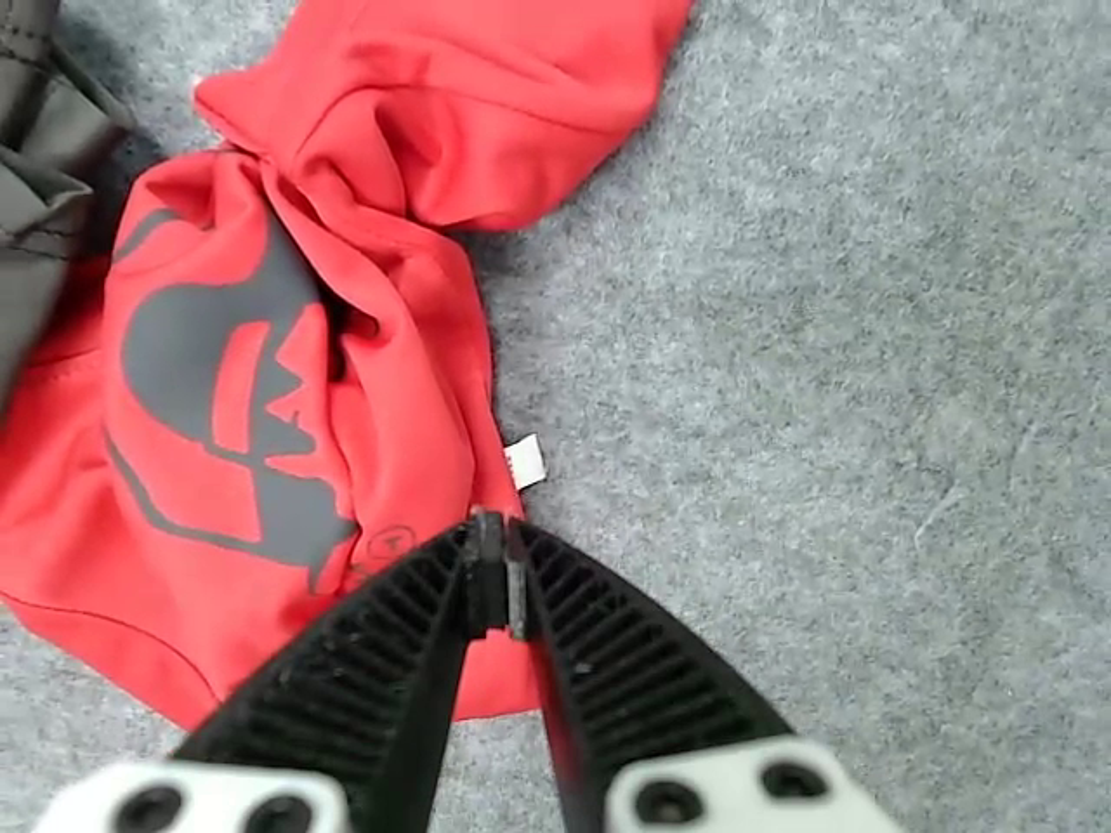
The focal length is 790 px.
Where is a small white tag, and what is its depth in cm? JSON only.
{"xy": [523, 455], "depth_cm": 22.5}
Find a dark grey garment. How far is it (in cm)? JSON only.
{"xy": [63, 122], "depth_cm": 19.1}
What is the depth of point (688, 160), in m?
0.212
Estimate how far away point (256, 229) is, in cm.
16.9
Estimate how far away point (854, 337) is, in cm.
22.1
